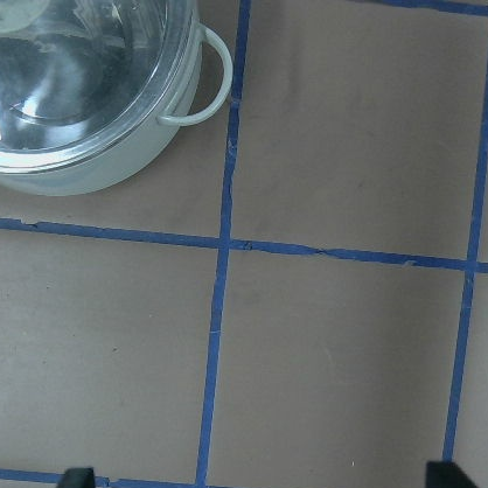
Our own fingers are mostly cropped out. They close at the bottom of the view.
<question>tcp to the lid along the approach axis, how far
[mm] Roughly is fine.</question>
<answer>292 mm</answer>
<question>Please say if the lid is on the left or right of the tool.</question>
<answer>left</answer>
